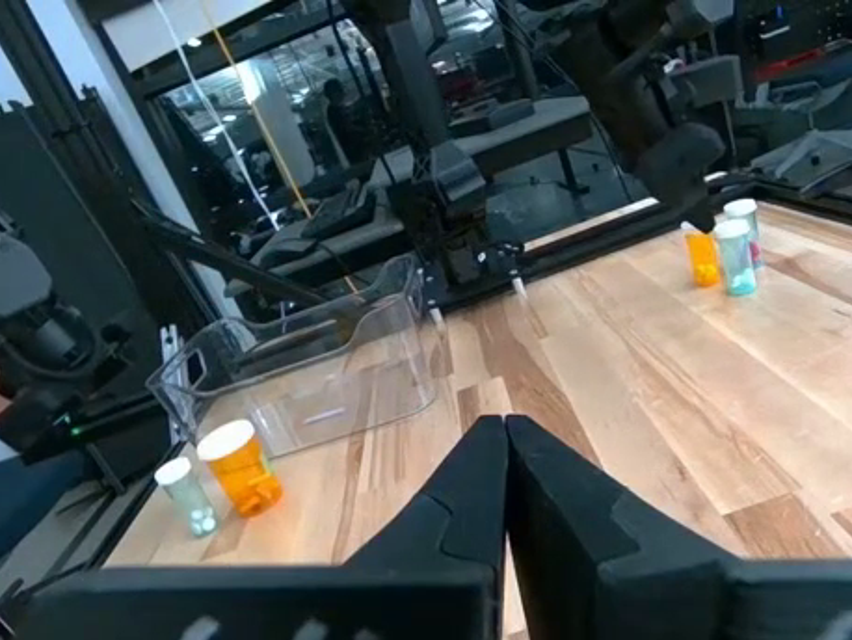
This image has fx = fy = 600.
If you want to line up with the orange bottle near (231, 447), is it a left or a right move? Looks like left.
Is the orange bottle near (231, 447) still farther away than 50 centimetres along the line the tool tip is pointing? No
